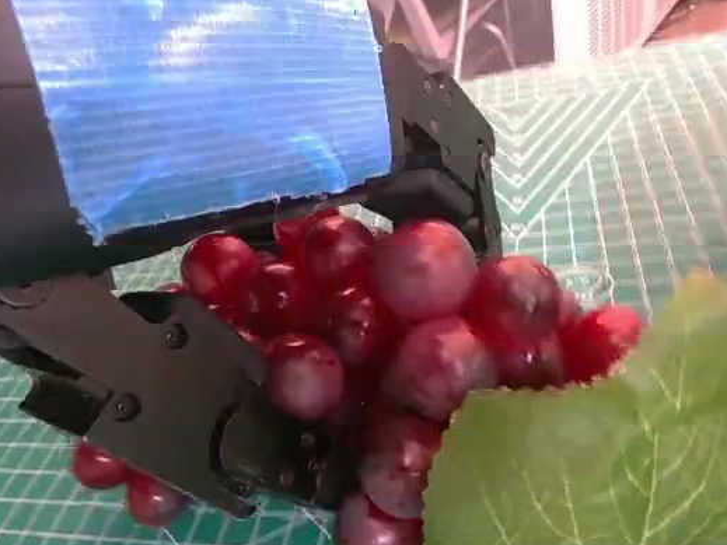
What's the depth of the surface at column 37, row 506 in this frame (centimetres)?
18.6 centimetres
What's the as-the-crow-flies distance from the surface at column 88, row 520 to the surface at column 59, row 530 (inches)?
0.4 inches
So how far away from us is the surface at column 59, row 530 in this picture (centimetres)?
17.5 centimetres
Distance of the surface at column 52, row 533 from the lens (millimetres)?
175 millimetres
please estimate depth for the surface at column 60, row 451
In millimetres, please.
204 millimetres
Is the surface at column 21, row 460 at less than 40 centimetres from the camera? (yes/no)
Yes
